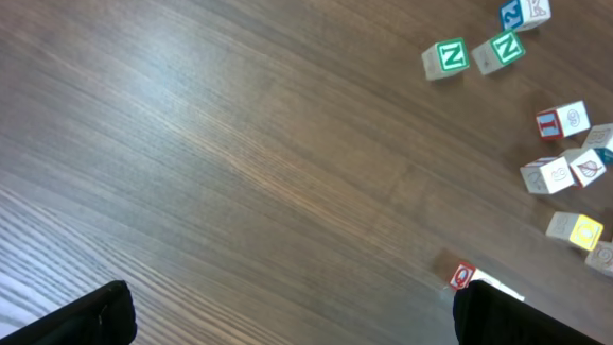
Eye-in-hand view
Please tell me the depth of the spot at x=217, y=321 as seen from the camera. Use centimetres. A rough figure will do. 34
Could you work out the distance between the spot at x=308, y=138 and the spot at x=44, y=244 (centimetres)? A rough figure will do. 27
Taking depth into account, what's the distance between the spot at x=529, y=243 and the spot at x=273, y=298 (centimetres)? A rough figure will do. 28
